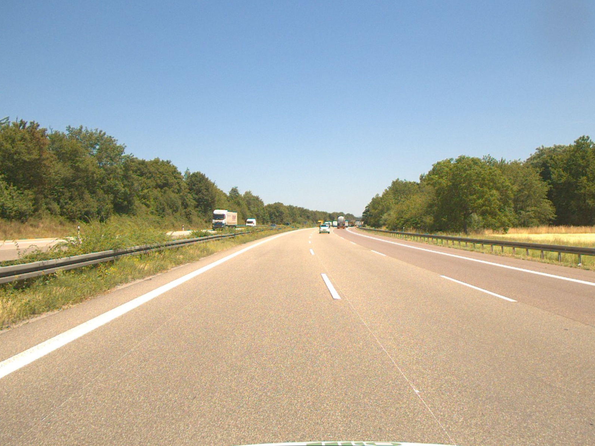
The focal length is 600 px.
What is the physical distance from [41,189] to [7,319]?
64862 millimetres

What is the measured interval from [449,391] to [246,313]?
18.1 feet

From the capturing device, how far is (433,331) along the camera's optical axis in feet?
29.1

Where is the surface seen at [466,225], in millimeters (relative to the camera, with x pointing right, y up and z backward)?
(22301, -344, -78463)

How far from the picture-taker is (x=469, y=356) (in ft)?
23.6

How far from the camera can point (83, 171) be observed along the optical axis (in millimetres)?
75332

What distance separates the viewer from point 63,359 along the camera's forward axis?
22.3 ft

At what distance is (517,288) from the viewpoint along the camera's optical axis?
15.3 metres

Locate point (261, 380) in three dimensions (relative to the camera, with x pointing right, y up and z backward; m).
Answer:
(-0.35, -1.49, -5.99)

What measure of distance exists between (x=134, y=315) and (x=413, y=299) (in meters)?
5.88

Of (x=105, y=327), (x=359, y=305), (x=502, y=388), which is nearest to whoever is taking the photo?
(x=502, y=388)

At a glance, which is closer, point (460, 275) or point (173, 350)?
point (173, 350)

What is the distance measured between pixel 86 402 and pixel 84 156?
75166 mm

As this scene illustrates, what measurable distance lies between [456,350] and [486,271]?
1401 cm

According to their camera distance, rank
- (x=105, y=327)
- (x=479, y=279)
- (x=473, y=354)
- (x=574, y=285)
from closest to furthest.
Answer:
(x=473, y=354)
(x=105, y=327)
(x=574, y=285)
(x=479, y=279)

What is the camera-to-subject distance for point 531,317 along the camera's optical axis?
10258mm

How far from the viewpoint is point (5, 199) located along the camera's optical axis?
57779 mm

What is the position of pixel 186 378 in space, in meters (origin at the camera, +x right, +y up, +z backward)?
(-1.11, -1.48, -6.07)

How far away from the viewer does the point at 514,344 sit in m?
7.93

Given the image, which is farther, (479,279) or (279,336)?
(479,279)

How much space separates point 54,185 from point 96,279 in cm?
6109

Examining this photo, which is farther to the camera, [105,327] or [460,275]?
[460,275]

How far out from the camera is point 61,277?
12.5m
